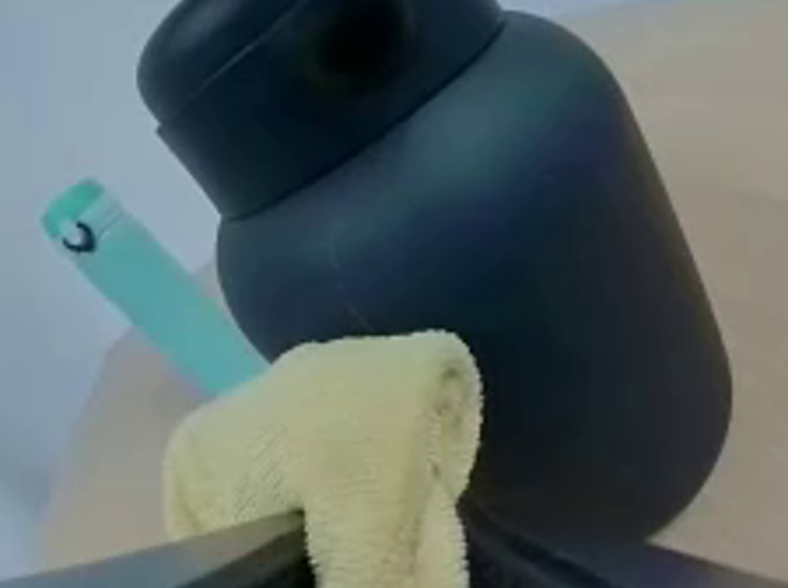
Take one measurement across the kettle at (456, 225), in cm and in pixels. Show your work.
Real size ≈ 11.0 cm
Endpoints: (236, 316), (645, 149)
Apparent size = √((645 − 236)² + (316 − 149)²) = 442 px
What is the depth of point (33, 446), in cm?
102.5
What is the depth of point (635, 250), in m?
0.12
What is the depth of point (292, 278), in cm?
12.1
